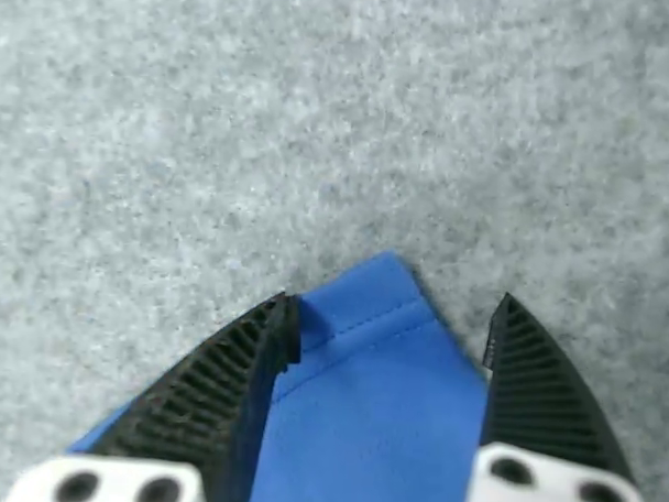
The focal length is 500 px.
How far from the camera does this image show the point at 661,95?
0.360ft

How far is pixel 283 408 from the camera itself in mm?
123

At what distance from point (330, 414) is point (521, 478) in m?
0.06

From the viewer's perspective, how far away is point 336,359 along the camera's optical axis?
4.73 inches

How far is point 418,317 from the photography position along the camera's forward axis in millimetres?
117

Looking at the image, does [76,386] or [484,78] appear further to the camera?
[76,386]

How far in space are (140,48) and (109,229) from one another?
0.144ft

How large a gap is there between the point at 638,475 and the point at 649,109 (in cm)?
8.9

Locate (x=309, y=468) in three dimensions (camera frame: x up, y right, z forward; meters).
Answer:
(-0.053, -0.006, 0.125)

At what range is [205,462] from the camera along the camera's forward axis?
0.08 m

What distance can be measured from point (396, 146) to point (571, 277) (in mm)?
51

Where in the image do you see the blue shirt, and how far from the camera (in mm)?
[371, 425], 122 mm

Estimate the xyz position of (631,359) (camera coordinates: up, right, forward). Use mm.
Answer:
(-26, 71, 120)

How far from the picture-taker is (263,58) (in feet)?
0.38

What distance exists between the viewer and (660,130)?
0.365ft

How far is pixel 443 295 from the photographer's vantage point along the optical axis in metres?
0.12
